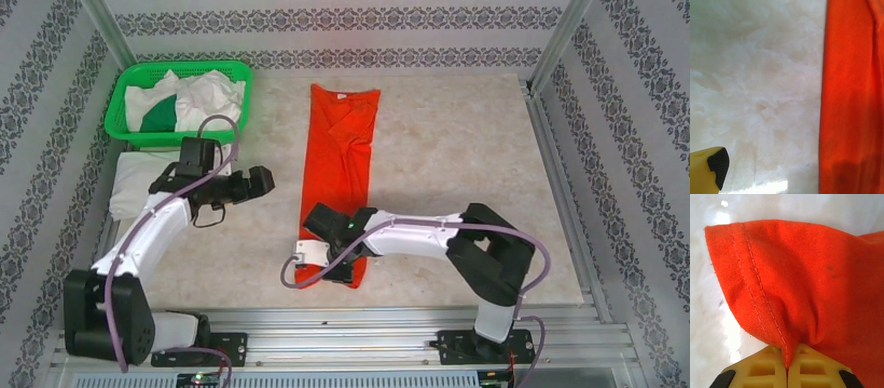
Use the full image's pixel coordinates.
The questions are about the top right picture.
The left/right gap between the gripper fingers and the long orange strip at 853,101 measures 0.079 m to the right.
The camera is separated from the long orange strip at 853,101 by 0.272 m.
